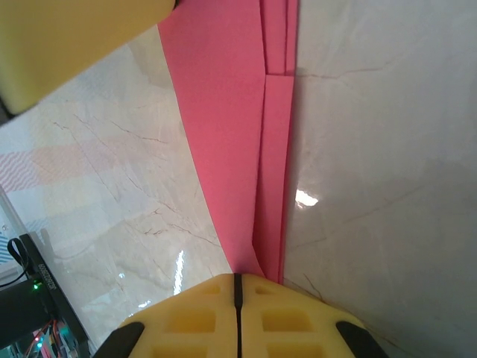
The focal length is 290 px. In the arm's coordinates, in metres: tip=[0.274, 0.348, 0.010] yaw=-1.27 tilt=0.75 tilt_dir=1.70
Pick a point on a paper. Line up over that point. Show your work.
Paper: pixel (219, 42)
Going straight down, the gripper lands at: (245, 286)
Gap right in the image ~ -0.005 m
Gap up in the image ~ 0.072 m
Image right, in the arm's axes = (cos(yaw), sin(yaw)) = (cos(-1.27), sin(-1.27)) = (0.296, -0.955)
Image up, in the arm's axes = (-sin(yaw), cos(yaw)) = (0.955, 0.296)
Move = gap right * image right + gap up * image up = -0.005 * (0.296, -0.955) + 0.072 * (0.955, 0.296) = (0.067, 0.026) m
New position = tip + move = (0.274, 0.348) + (0.067, 0.026) = (0.341, 0.374) m
Length of the move = sqrt(0.067**2 + 0.026**2) = 0.072 m
Lined up before the move (within 0.02 m)? 0.072 >= 0.02, so no
